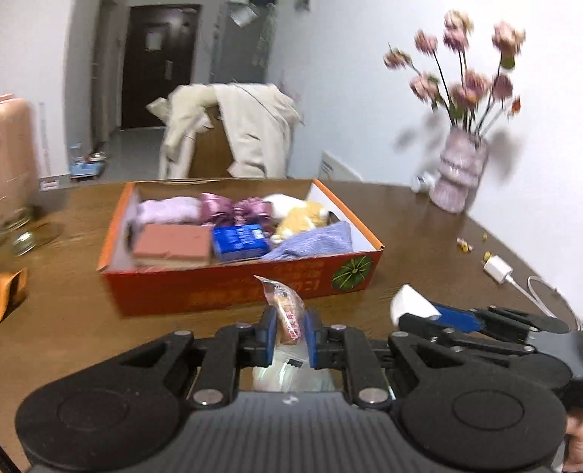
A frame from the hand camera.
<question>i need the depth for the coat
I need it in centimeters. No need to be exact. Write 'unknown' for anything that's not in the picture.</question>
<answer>105 cm</answer>
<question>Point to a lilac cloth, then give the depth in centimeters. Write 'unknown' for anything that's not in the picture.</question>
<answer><315, 242>, 37 cm</answer>
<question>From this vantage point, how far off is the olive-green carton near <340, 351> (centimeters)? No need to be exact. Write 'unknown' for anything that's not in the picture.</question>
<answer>unknown</answer>
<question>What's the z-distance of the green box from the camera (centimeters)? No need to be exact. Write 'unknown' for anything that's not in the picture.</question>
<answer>unknown</answer>
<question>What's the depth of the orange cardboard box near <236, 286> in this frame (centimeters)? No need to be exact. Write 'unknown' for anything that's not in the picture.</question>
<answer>30 cm</answer>
